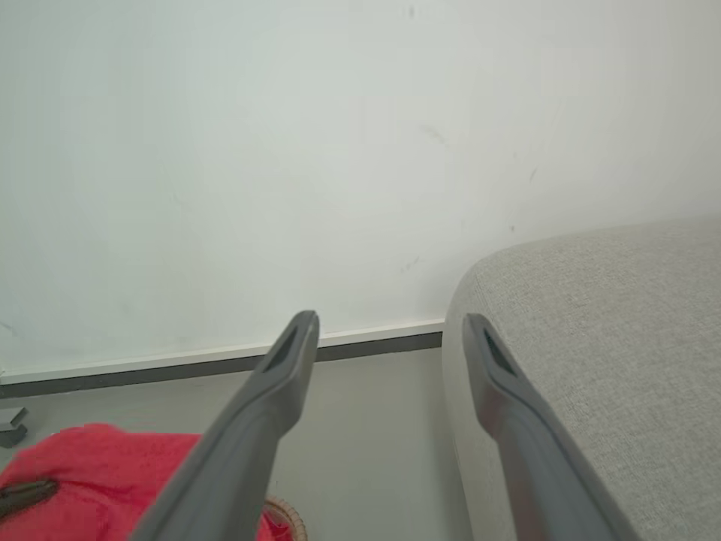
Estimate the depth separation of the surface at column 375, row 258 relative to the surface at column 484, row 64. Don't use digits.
one hundred fifty-four millimetres

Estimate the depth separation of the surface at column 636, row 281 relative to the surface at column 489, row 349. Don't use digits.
one hundred ninety-five millimetres

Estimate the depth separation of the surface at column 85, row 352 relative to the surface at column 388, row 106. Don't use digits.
two hundred fifty millimetres

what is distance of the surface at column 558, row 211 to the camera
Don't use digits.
six hundred thirty-one millimetres

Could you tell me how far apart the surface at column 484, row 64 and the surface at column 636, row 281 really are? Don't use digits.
four hundred one millimetres

